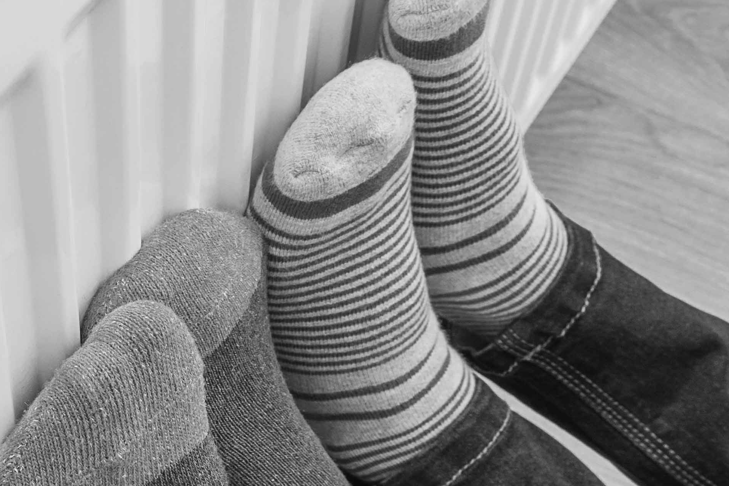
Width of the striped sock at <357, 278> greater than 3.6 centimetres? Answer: yes
